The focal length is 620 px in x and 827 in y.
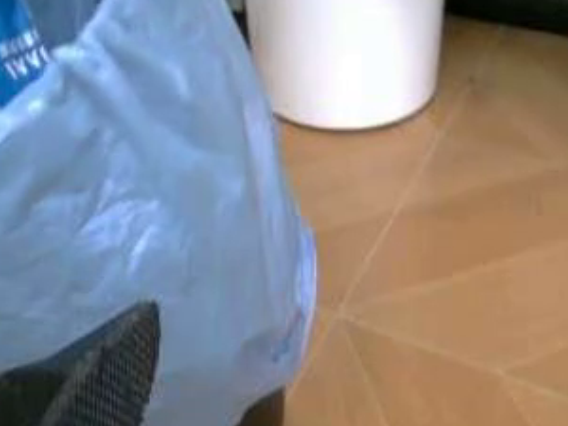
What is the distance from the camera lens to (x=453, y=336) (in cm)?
70.2

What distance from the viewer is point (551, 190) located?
88.9 centimetres

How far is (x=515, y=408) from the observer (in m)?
0.620

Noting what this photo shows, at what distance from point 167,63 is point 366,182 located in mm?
766

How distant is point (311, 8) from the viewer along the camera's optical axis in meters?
0.989

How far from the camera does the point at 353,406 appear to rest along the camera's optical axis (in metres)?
0.648

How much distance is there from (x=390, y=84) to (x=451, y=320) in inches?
16.00

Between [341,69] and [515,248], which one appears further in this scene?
[341,69]

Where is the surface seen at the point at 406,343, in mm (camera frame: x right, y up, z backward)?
(144, -115, -704)

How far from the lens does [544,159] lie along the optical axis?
946 mm

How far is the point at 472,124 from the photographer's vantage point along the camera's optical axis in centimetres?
104.2

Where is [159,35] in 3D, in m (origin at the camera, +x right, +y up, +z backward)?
(-0.036, 0.039, -0.196)

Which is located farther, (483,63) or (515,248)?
(483,63)

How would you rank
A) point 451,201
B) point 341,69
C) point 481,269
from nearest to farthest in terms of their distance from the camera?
point 481,269 → point 451,201 → point 341,69

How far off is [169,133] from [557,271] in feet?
2.248

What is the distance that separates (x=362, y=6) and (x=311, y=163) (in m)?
0.197

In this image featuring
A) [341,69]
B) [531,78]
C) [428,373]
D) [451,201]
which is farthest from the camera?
[531,78]

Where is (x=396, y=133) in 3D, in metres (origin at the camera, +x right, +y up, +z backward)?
(0.193, 0.100, -1.044)

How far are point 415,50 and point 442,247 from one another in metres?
0.321

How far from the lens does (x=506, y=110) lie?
3.501 feet

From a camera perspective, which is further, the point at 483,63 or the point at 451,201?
the point at 483,63

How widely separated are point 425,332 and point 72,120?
1.933 feet

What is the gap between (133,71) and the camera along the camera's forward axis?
0.192 meters
